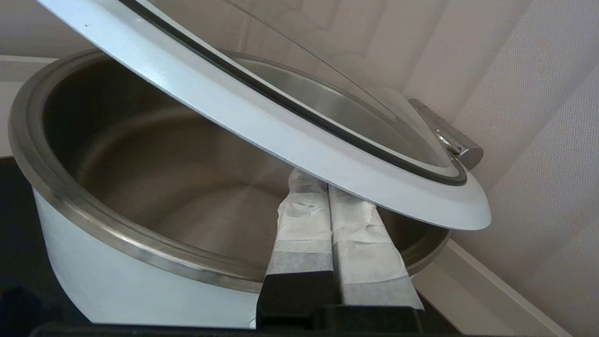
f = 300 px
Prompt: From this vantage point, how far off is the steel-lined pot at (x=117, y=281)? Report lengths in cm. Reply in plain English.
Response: Roughly 13.9 cm from the viewpoint.

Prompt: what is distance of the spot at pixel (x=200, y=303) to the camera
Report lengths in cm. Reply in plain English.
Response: I'd estimate 13.0 cm.

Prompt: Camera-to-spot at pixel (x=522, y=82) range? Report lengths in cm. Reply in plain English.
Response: 28.4 cm or so.

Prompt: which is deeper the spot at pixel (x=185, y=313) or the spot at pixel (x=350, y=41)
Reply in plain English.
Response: The spot at pixel (x=350, y=41) sits farther back.

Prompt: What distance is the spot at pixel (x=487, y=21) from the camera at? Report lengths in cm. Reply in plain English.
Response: 29.7 cm or so.

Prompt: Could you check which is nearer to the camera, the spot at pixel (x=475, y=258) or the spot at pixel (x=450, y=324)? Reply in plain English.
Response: The closer one is the spot at pixel (x=450, y=324).

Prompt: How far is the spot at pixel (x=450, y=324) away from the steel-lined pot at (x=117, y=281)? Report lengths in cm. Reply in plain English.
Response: About 26.4 cm, straight-line.

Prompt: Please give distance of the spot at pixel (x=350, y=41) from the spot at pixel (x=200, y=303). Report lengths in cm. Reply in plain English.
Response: 39.4 cm

